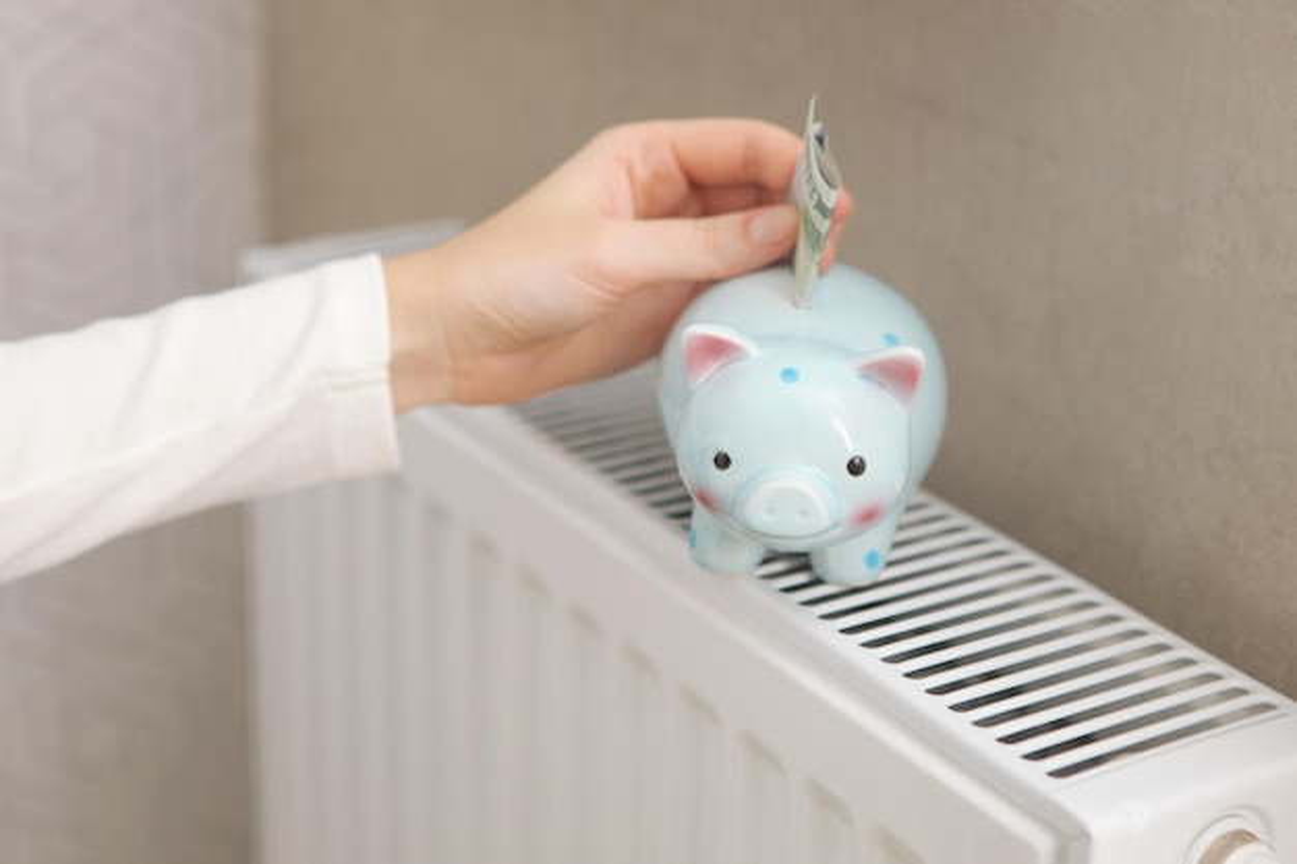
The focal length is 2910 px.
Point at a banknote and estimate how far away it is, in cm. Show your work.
Location: (813, 204)
Endpoints: (806, 307), (815, 98)
Size in the image = sqrt((815 - 806)**2 + (307 - 98)**2) = 209 px
Real size ~ 6.9 cm
Depth = focal length * real size / size in the image = 2910 * 6.9 / 209 = 96.1 cm
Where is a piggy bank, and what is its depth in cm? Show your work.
Location: (800, 419)
Endpoints: (792, 548), (829, 270)
Size in the image = sqrt((829 - 792)**2 + (548 - 270)**2) = 280 px
Real size ~ 9.2 cm
Depth = focal length * real size / size in the image = 2910 * 9.2 / 280 = 95.6 cm
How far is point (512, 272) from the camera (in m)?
1.061
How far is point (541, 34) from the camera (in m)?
1.328
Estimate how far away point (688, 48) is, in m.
1.233
